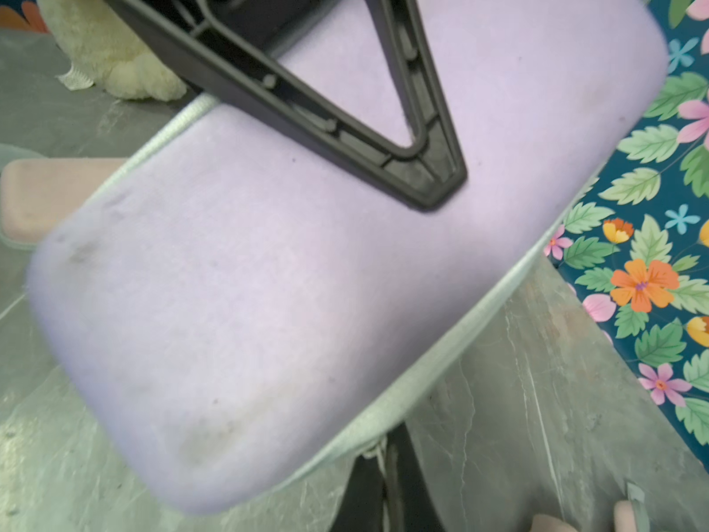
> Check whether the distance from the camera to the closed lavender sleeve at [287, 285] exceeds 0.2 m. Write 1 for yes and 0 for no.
0
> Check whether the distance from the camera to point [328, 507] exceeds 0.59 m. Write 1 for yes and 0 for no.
0
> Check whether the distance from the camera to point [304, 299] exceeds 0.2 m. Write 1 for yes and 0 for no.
0
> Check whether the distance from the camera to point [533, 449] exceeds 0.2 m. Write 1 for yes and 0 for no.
1
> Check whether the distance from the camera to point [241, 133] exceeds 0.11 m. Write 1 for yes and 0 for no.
0
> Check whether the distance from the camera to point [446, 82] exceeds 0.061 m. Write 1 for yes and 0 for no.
1
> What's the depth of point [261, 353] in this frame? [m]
approximately 0.070 m
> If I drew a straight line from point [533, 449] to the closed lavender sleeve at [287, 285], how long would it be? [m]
approximately 0.359 m
